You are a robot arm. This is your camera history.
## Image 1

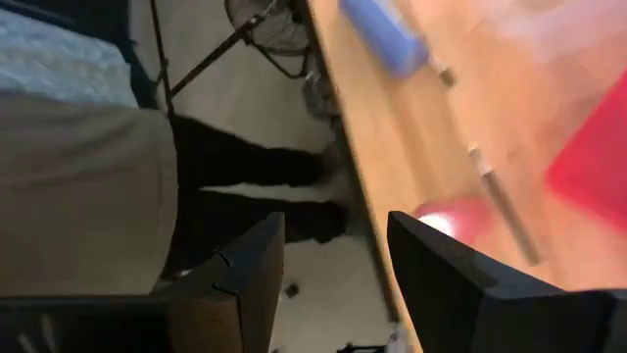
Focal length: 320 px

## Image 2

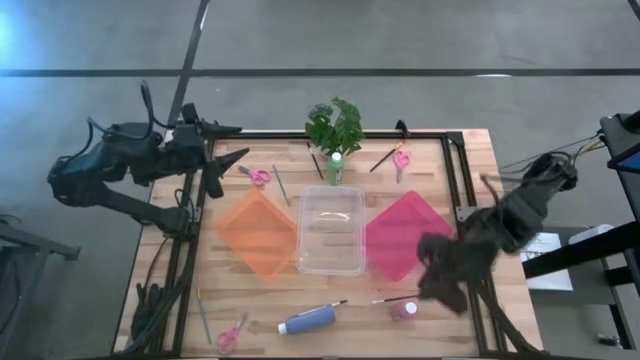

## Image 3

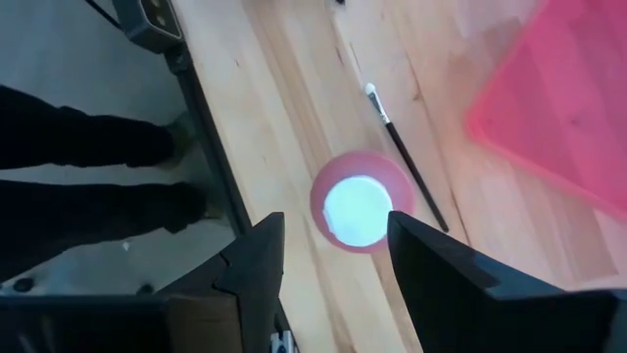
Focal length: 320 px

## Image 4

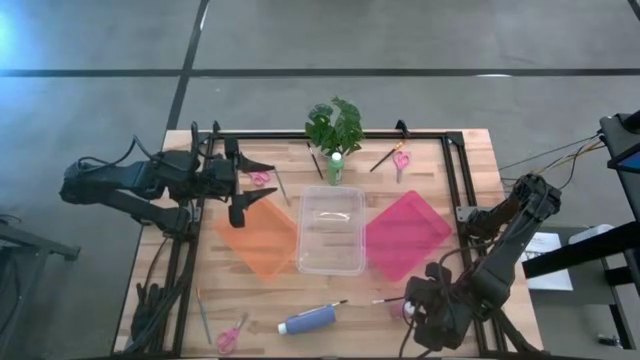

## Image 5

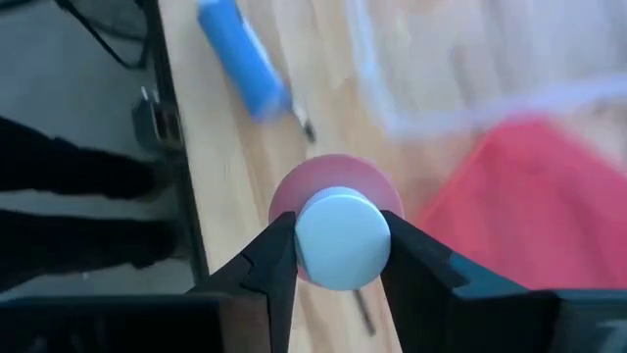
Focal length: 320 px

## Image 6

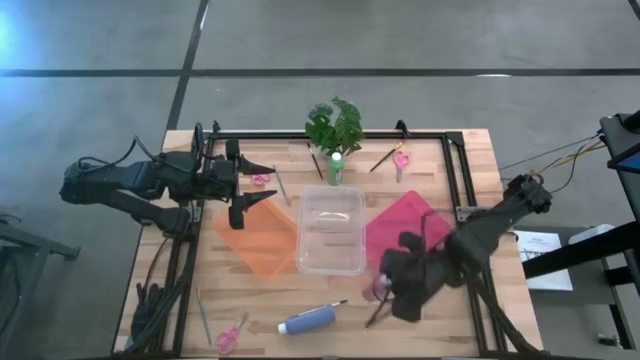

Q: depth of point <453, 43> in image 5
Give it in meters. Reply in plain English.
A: 0.348 meters.
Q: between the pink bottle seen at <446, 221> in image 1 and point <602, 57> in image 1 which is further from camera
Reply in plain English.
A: The farther one is point <602, 57> in image 1.
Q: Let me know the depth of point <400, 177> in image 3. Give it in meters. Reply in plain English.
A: 0.148 meters, roughly.
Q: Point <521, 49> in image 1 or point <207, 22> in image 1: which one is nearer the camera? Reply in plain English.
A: Point <521, 49> in image 1 is nearer.
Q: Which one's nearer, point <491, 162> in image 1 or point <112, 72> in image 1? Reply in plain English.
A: I'd say point <491, 162> in image 1.
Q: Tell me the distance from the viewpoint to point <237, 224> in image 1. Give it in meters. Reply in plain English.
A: I'd say 0.807 meters.
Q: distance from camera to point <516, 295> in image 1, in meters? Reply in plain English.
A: About 0.056 meters.
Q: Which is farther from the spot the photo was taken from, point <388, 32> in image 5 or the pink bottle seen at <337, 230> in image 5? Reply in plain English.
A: That would be point <388, 32> in image 5.
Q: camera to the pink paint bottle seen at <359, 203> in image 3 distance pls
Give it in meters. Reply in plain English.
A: It's about 0.128 meters away.
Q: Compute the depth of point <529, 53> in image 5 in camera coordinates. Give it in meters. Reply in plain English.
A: Roughly 0.336 meters.
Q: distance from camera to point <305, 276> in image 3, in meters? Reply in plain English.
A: Estimated at 0.304 meters.
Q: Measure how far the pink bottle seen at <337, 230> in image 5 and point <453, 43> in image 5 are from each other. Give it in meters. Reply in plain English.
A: About 0.338 meters, straight-line.
